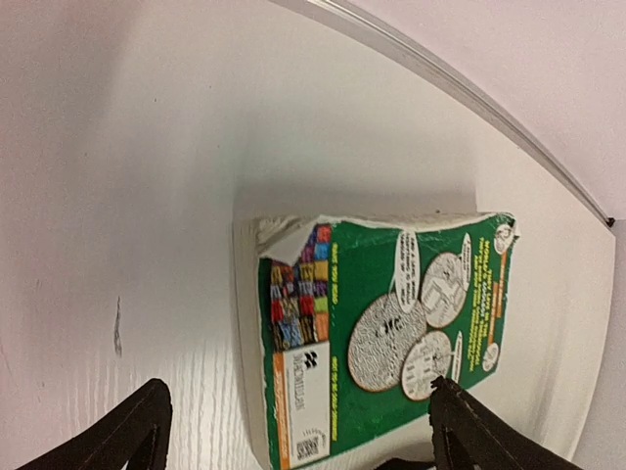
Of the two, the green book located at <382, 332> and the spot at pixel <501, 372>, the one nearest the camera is the green book located at <382, 332>.
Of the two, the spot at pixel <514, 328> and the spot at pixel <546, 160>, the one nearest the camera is the spot at pixel <514, 328>.
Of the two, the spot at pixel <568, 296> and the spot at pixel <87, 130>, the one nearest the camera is the spot at pixel <87, 130>.
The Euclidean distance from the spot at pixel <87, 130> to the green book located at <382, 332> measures 171 mm.
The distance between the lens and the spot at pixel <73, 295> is 119 mm.
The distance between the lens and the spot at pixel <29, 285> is 109 mm.
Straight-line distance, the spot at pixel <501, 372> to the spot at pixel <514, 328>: 46 mm.
